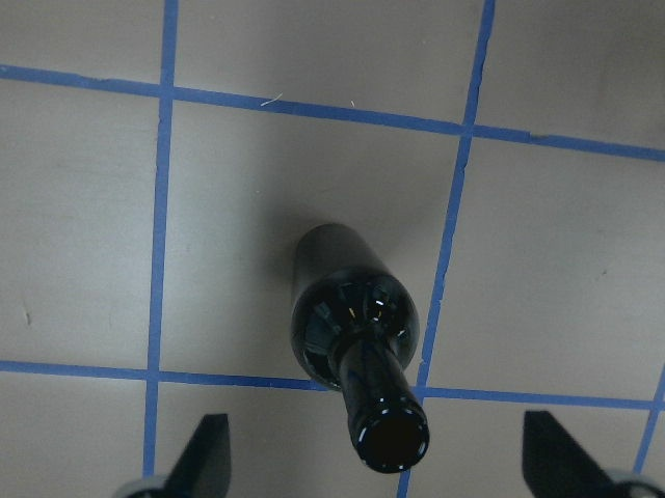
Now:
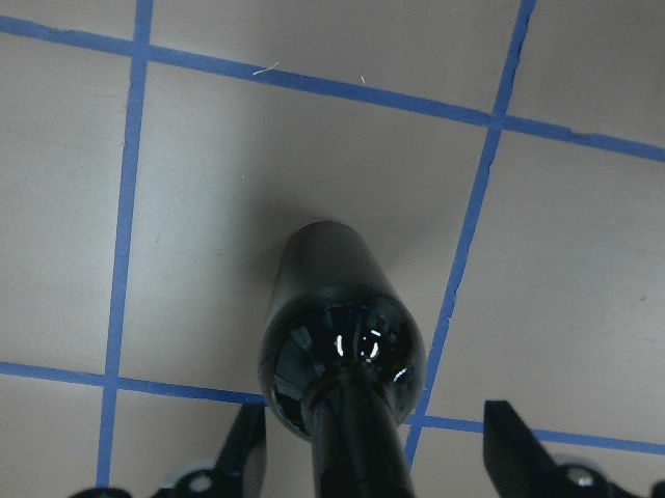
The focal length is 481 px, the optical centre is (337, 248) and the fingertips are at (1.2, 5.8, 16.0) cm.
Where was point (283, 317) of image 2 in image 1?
[306, 298]
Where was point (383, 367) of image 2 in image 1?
[388, 325]
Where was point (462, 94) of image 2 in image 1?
[437, 110]
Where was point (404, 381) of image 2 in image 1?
[404, 340]
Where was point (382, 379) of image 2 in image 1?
[388, 333]
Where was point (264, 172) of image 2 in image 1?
[275, 186]
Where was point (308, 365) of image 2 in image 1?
[329, 329]
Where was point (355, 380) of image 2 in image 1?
[367, 332]
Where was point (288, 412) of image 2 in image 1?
[318, 368]
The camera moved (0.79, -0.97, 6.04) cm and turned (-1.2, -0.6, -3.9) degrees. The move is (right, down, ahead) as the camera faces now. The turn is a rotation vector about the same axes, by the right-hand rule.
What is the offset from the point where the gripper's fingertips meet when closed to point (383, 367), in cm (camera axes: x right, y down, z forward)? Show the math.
Match in image 1: (388, 325)
Lens distortion: small
Without the rotation = (388, 325) rotated by (1.2, 0.6, 3.9) degrees = (388, 318)
Parallax in y = 318 - 367 = -49 px
Pixels from centre = 318 - 248 = 70 px
Depth = (focal length · move down - pixels from centre · move ahead) / parallax = (481 · (-0.97) - 70 · 6.04) / (-49) = (-466.57 - 422.8) / (-49) = -889.37 / (-49) = 18.2 cm
Right of the camera = (x - centre x) · depth / focal length = (383 - 337) · 18.2 / 481 = 1.7 cm
Down from the camera = (y - centre y) · depth / focal length = (367 - 248) · 18.2 / 481 = 4.5 cm
From the fingertips = (right, down, depth) - fingertips = (1.7, 4.5, 18.2) - (1.2, 5.8, 16.0) = (0.5, -1.3, 2.2) cm
Between the fingers? no
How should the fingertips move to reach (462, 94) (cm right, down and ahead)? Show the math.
Match in image 1: (437, 110)
Lens distortion: small
Without the rotation = (437, 110) rotated by (1.2, 0.6, 3.9) degrees = (452, 106)
Parallax in y = 106 - 94 = 12 px
Pixels from centre = 106 - 248 = -142 px
Depth = (focal length · move down - pixels from centre · move ahead) / parallax = (481 · (-0.97) - (-142) · 6.04) / 12 = (-466.57 - (-857.68)) / 12 = 391.11 / 12 = 32.6 cm
Right of the camera = (x - centre x) · depth / focal length = (462 - 337) · 32.6 / 481 = 8.5 cm
Down from the camera = (y - centre y) · depth / focal length = (94 - 248) · 32.6 / 481 = -10.4 cm
From the fingertips = (right, down, depth) - fingertips = (8.5, -10.4, 32.6) - (1.2, 5.8, 16.0) = (7.3, -16.2, 16.6) cm
Between the fingers? no
